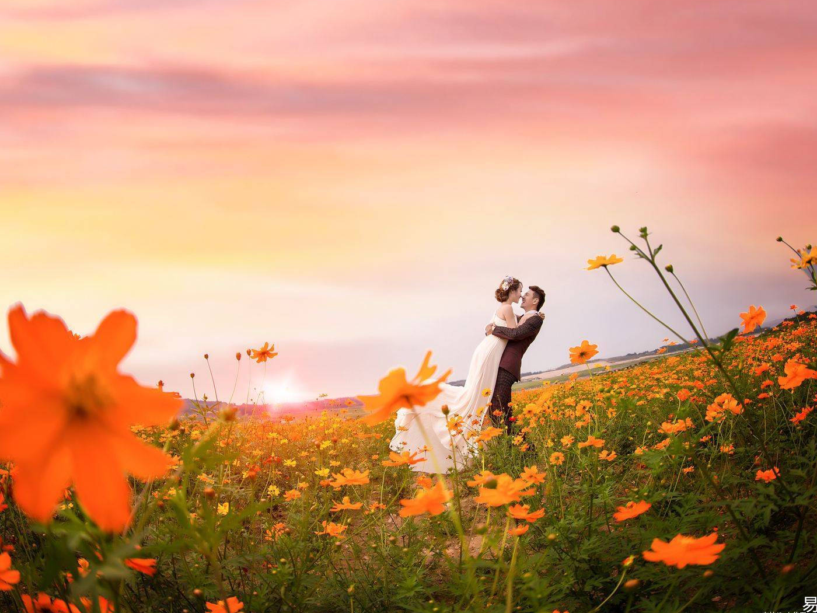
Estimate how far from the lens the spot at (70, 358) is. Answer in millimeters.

approximately 159 millimeters

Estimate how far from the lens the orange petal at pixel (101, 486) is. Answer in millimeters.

approximately 160 millimeters

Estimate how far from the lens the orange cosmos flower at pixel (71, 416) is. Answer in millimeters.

approximately 163 millimeters

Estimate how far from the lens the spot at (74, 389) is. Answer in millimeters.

approximately 160 millimeters

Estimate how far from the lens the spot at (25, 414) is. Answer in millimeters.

approximately 158 millimeters

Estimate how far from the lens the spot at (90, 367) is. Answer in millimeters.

approximately 160 millimeters

